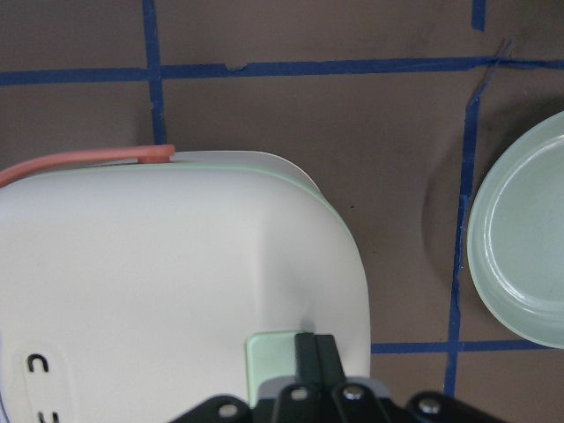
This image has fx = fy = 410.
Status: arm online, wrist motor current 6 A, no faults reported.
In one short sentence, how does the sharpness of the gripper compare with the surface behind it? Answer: The gripper looks blurrier than the surface behind it.
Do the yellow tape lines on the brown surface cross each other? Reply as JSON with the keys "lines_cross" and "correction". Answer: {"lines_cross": true, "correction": "The tape is blue, not yellow."}
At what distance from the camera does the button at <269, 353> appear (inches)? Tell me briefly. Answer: The camera is 6.2 inches from the button at <269, 353>.
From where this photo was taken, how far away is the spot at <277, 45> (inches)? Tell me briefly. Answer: 12.0 inches from the camera.
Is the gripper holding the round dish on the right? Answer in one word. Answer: No
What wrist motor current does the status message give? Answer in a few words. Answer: 6 A
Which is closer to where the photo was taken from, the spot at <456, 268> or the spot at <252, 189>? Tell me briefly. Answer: The spot at <252, 189> is closer to the camera.
